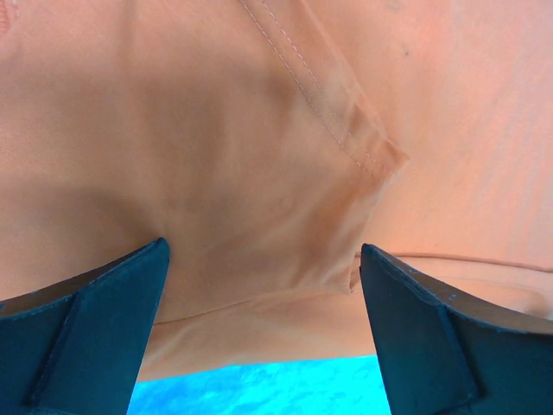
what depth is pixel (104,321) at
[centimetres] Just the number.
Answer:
9.8
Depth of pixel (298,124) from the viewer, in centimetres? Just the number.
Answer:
15.6
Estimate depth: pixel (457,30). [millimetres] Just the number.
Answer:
172
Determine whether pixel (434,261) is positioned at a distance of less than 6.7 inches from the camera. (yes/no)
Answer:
No.
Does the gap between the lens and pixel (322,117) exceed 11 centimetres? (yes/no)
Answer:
Yes.
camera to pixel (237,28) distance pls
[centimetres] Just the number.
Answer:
12.9
